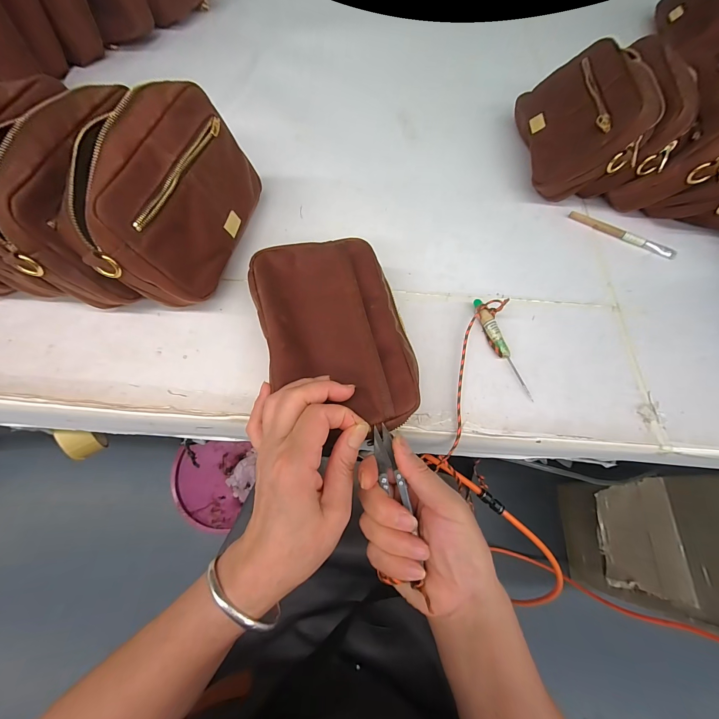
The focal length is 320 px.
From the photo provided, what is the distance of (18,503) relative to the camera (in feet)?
3.645

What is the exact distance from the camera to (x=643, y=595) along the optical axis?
25.48 inches

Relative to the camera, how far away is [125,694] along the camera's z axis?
205 mm

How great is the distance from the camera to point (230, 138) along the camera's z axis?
13.48 inches

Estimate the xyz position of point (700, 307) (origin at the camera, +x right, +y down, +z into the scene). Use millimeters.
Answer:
(386, -59, 367)

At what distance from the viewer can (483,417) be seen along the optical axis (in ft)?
1.001

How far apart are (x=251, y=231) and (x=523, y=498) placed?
1.052 m

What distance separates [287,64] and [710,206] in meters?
0.662

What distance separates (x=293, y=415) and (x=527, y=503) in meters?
1.033

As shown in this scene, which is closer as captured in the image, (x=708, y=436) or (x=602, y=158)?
(x=708, y=436)

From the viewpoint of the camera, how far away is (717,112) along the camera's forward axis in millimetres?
355

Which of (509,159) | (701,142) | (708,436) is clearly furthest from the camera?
(509,159)

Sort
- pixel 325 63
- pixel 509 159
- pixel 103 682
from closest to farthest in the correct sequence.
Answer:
pixel 103 682
pixel 509 159
pixel 325 63

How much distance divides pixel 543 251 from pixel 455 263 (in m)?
0.117

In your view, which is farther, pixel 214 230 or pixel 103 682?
pixel 214 230

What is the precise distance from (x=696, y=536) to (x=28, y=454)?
5.953 feet

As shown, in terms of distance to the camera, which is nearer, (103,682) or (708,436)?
(103,682)

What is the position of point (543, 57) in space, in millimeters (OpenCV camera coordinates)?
(358, -588, 631)

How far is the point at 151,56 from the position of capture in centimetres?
56.3

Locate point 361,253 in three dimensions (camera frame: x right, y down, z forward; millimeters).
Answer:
(2, -101, 309)

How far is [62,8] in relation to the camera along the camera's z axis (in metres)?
0.484

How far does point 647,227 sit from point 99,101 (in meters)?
0.631

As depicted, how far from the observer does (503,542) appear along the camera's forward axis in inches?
35.47
